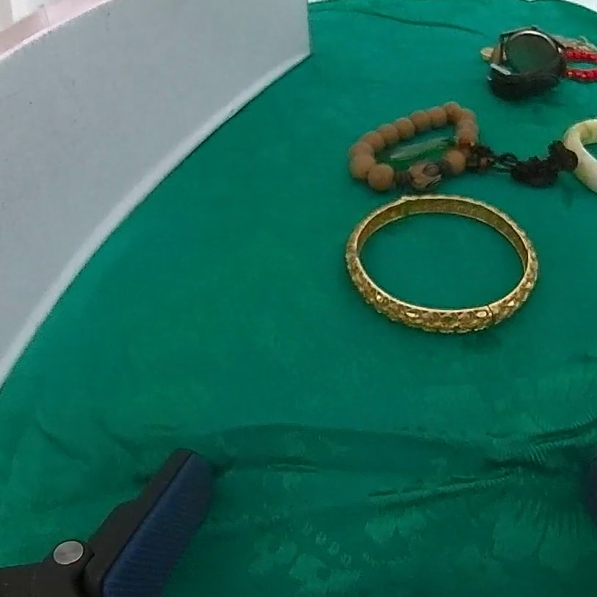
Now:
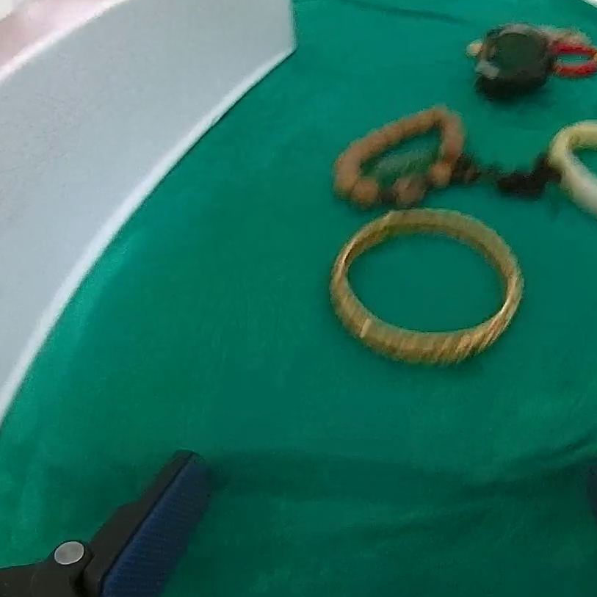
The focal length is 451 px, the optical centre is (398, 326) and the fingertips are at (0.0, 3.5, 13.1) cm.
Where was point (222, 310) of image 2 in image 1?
[232, 285]
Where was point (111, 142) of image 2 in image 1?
[122, 129]
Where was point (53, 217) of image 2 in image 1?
[59, 199]
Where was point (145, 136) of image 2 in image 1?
[154, 129]
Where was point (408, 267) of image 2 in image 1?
[424, 244]
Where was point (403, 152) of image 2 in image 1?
[417, 142]
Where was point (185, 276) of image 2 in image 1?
[194, 256]
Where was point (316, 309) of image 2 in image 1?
[329, 284]
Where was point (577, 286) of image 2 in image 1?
[593, 266]
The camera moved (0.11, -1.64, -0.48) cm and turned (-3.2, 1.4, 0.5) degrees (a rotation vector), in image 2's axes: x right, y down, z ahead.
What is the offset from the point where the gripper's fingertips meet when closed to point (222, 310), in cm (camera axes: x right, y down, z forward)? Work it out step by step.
Match in image 1: (232, 285)
Lens distortion: small
With the camera's turn undone = (232, 285) rotated by (3.2, -1.4, -0.5) degrees = (218, 260)
Disparity in y = 260 - 310 = -50 px
Pixels from centre = 260 - 326 = -66 px
Depth = (focal length * move down - pixels from centre * move ahead) / disparity = (451 * (-1.64) - (-66) * (-0.48)) / (-50) = (-739.64 - 31.68) / (-50) = -771.32 / (-50) = 15.4 cm
Right of the camera: about -6.4 cm
Down from the camera: about -0.6 cm
From the fingertips = (right, down, depth) - fingertips = (-6.4, -0.6, 15.4) - (0.0, 3.5, 13.1) = (-6.4, -4.1, 2.3) cm
Between the fingers? no
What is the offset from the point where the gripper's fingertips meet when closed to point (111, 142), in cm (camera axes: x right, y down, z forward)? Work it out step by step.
Match in image 1: (122, 129)
Lens distortion: too large to triangulate
Depth by eye: about 15.9 cm
Right of the camera: about -12.8 cm
Down from the camera: about -8.2 cm
From the fingertips = (right, down, depth) - fingertips = (-12.8, -8.2, 15.9) - (0.0, 3.5, 13.1) = (-12.8, -11.7, 2.8) cm
Between the fingers? no
